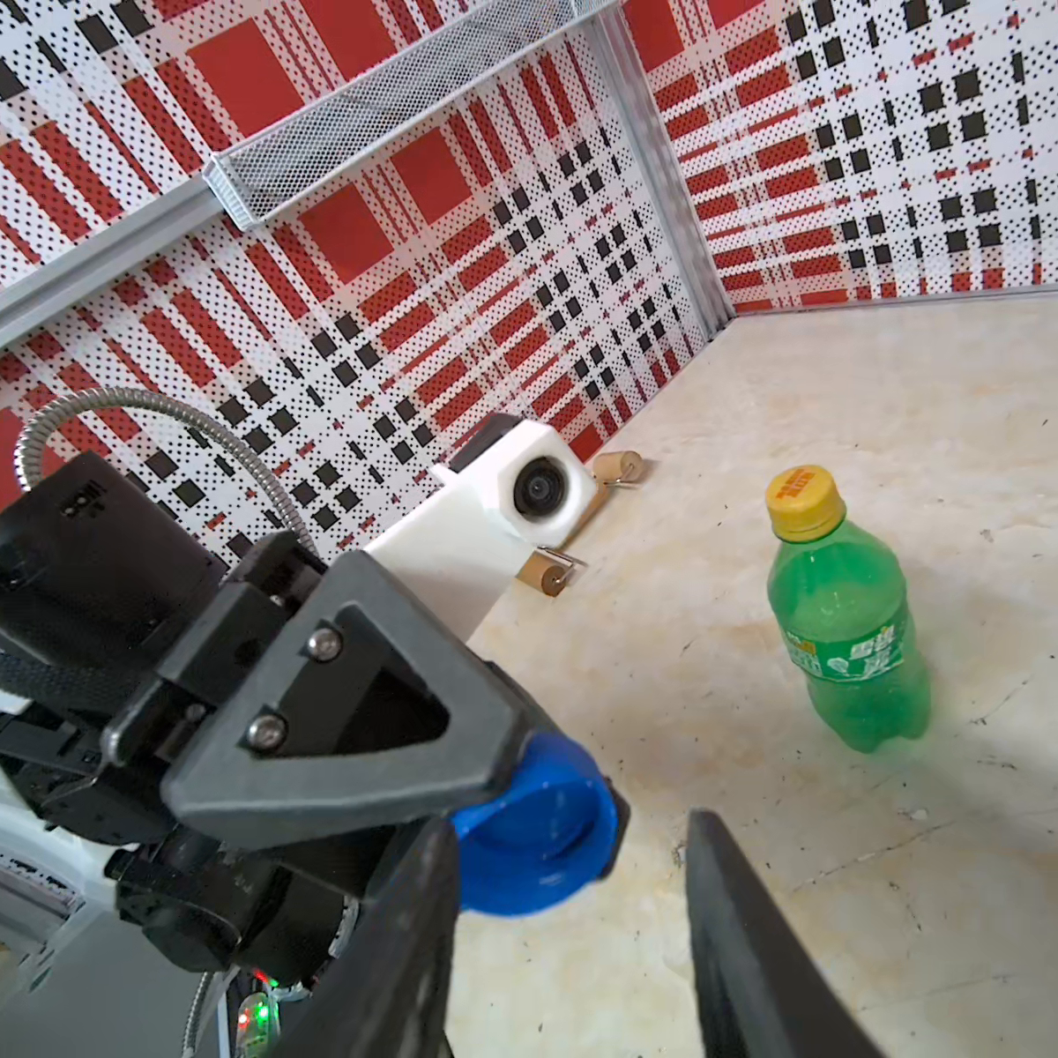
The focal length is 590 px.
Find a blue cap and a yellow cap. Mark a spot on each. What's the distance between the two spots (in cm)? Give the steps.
Blue cap: pixel (541, 835), depth ≈ 11.4 cm
Yellow cap: pixel (806, 504), depth ≈ 25.4 cm
Offset across the image ≈ 12.3 cm
Depth offset = 25.4 - 11.4 = 14.0 cm
Total distance = √(offset across the image² + depth offset²) = √(12.3² + 14.0²) = 18.6 cm
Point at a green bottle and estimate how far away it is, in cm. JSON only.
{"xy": [835, 578], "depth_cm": 26.8}
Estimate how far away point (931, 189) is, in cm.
60.0
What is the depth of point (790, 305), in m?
0.816
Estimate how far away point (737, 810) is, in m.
0.338
